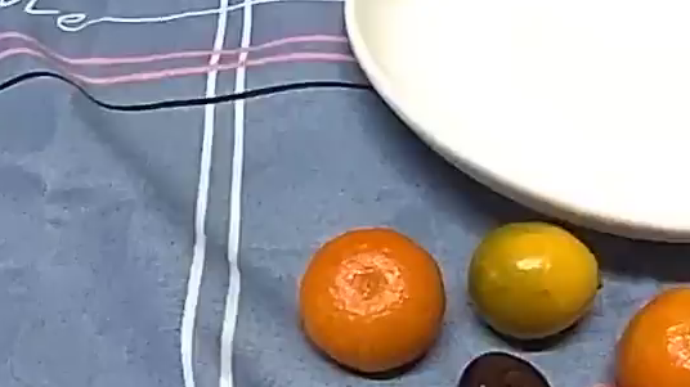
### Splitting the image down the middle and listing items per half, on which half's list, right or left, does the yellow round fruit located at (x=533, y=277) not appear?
left

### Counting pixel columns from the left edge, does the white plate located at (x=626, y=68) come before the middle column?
no

